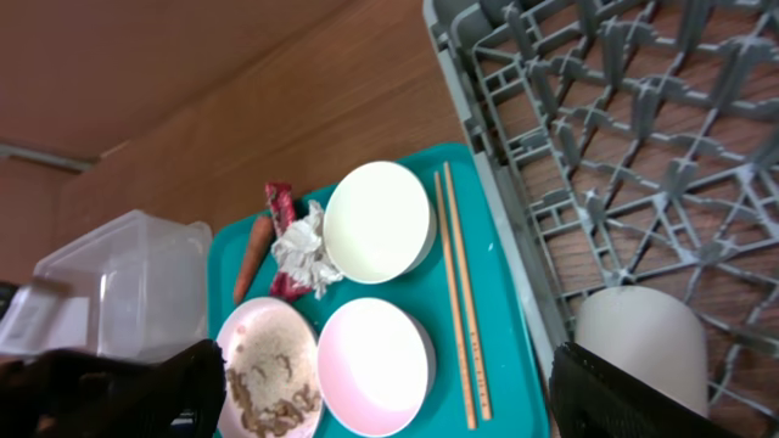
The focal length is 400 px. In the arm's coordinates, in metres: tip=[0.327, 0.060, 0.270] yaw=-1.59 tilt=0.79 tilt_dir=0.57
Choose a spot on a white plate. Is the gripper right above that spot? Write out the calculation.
White plate: at (265, 330)
Where the gripper would land: (526, 324)
Error right in the image ~ -0.325 m
Error up in the image ~ -0.023 m
Image right, in the arm's axes = (cos(yaw), sin(yaw)) = (cos(-1.59), sin(-1.59)) = (-0.019, -1.000)
Image up, in the arm's axes = (-sin(yaw), cos(yaw)) = (1.000, -0.019)
Move = error right * image right + error up * image up = -0.325 * (-0.019, -1.000) + (-0.023) * (1.000, -0.019) = (-0.017, 0.325) m
Goal = tip + move = (0.327, 0.060) + (-0.017, 0.325) = (0.310, 0.385) m
Length of the move = sqrt((-0.017)**2 + 0.325**2) = 0.325 m
Lined up (within 0.02 m)? 0.325 >= 0.02, so no
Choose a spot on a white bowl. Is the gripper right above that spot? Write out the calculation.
White bowl: at (380, 217)
Where the gripper would land: (526, 324)
Error right in the image ~ -0.147 m
Error up in the image ~ 0.095 m
Image right, in the arm's axes = (cos(yaw), sin(yaw)) = (cos(-1.59), sin(-1.59)) = (-0.019, -1.000)
Image up, in the arm's axes = (-sin(yaw), cos(yaw)) = (1.000, -0.019)
Move = error right * image right + error up * image up = -0.147 * (-0.019, -1.000) + 0.095 * (1.000, -0.019) = (0.098, 0.145) m
Goal = tip + move = (0.327, 0.060) + (0.098, 0.145) = (0.425, 0.205) m
Length of the move = sqrt(0.098**2 + 0.145**2) = 0.175 m
Lined up (within 0.02 m)? 0.175 >= 0.02, so no
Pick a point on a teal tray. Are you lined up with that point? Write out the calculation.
Teal tray: at (418, 292)
Where the gripper would land: (526, 324)
Error right in the image ~ -0.121 m
Error up in the image ~ 0.022 m
Image right, in the arm's axes = (cos(yaw), sin(yaw)) = (cos(-1.59), sin(-1.59)) = (-0.019, -1.000)
Image up, in the arm's axes = (-sin(yaw), cos(yaw)) = (1.000, -0.019)
Move = error right * image right + error up * image up = -0.121 * (-0.019, -1.000) + 0.022 * (1.000, -0.019) = (0.024, 0.121) m
Goal = tip + move = (0.327, 0.060) + (0.024, 0.121) = (0.351, 0.181) m
Length of the move = sqrt(0.024**2 + 0.121**2) = 0.123 m
Lined up (within 0.02 m)? 0.123 >= 0.02, so no
